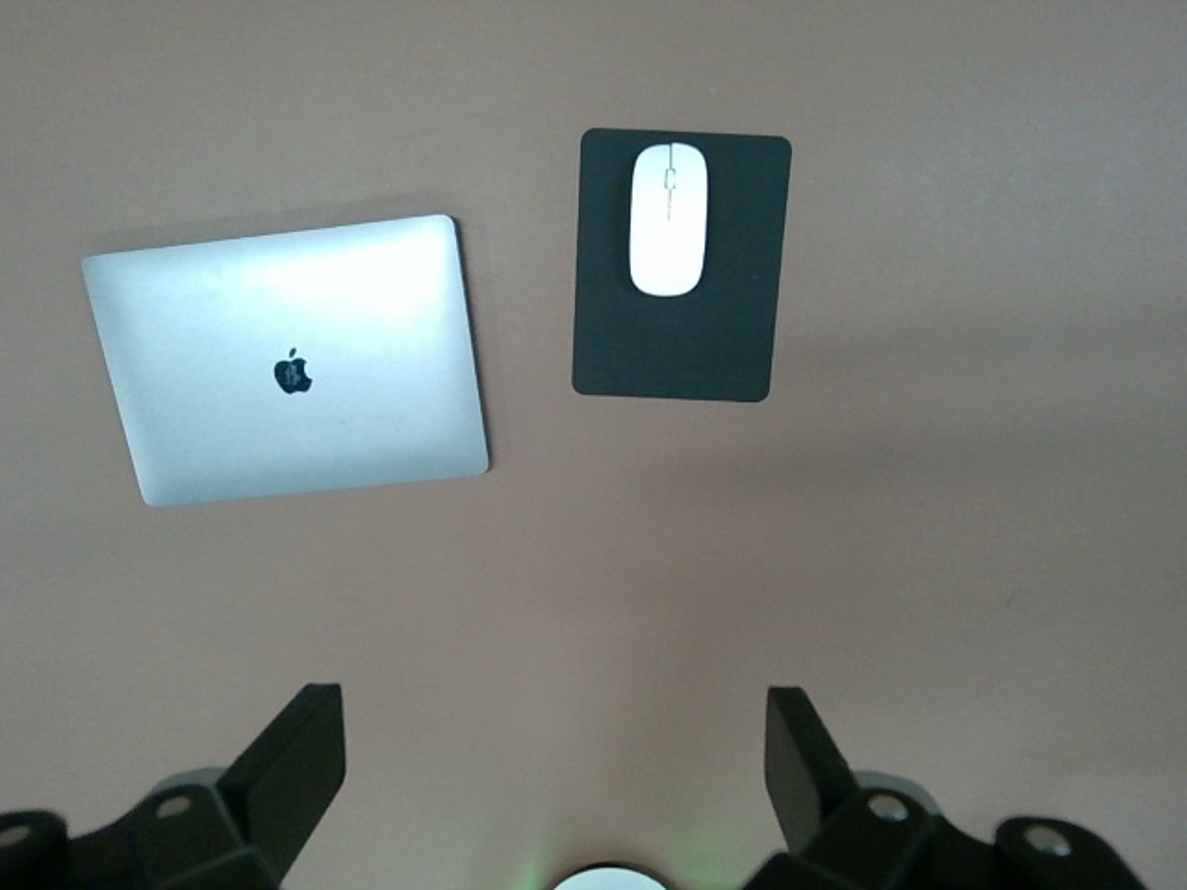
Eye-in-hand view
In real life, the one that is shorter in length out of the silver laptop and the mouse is the mouse.
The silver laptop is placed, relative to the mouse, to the left in this shot.
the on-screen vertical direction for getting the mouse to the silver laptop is down
